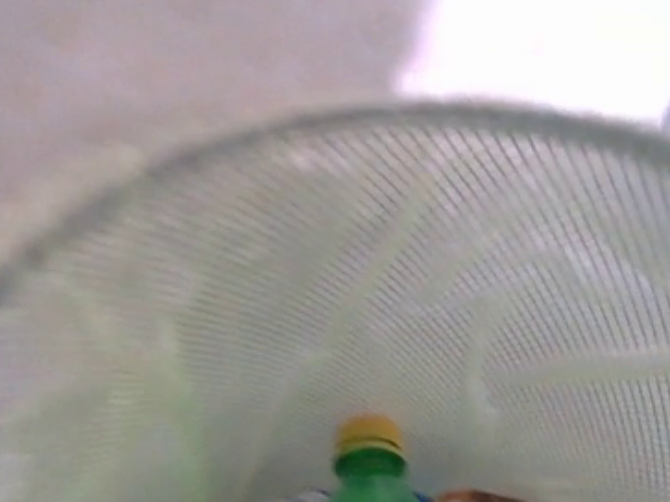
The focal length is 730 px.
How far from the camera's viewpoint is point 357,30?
400 millimetres

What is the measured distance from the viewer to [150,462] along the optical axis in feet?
0.72

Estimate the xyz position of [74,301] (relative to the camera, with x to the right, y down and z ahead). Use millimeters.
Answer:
(-60, 12, 162)

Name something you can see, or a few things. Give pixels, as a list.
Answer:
- bin [573, 322]

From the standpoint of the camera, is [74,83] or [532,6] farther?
[532,6]

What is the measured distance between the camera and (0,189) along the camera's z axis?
1.380ft

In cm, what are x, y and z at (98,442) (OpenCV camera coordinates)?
(-6.4, 5.1, 18.7)

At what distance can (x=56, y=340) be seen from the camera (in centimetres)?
16.0

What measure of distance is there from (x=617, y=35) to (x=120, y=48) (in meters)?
0.28

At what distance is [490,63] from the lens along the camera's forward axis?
1.461 ft

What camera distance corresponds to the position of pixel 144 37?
36.6 centimetres

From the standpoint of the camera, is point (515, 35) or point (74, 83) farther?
point (515, 35)

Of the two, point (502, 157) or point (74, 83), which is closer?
point (502, 157)

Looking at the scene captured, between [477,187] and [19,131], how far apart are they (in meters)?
0.29

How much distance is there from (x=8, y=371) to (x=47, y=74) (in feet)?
0.83

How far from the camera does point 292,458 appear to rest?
0.29 meters

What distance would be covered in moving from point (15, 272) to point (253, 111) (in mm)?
280

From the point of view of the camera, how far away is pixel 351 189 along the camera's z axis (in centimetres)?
18.6
